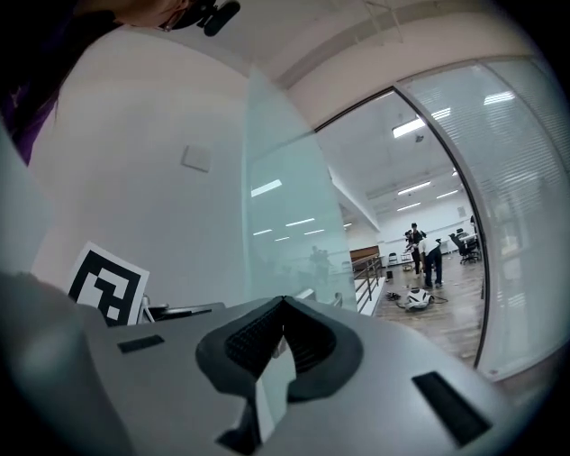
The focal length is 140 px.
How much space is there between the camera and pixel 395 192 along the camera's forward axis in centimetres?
440.1

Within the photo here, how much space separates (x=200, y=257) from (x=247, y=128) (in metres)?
0.614

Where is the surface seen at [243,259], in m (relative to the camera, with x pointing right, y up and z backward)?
(-0.132, -0.099, -0.417)

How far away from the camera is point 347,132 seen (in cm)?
253.0

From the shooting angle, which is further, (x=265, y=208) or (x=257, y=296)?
(x=265, y=208)

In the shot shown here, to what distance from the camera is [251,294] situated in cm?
40.1

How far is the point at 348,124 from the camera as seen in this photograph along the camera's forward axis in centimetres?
235.3

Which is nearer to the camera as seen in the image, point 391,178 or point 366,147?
point 366,147

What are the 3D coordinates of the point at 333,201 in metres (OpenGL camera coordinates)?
(0.390, 0.214, -1.044)

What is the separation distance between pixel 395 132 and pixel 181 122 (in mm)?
2777

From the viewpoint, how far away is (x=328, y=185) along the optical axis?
104.6cm

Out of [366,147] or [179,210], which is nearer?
[179,210]

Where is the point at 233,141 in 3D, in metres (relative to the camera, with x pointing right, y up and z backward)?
(-0.213, 0.361, -0.489)

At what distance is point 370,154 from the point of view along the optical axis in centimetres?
305.1

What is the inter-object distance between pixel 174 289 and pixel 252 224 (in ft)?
1.014

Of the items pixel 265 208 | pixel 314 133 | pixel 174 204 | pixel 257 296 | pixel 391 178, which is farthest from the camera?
pixel 391 178

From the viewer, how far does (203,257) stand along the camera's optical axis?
0.330m

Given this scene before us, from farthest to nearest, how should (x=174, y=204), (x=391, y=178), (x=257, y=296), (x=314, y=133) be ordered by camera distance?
(x=391, y=178) > (x=314, y=133) > (x=257, y=296) > (x=174, y=204)

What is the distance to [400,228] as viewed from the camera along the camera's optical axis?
490.8cm

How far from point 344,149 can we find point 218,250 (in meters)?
3.742

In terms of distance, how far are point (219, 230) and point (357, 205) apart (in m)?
3.282

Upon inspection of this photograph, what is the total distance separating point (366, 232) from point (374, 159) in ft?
10.352

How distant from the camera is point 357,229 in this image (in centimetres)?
540.3
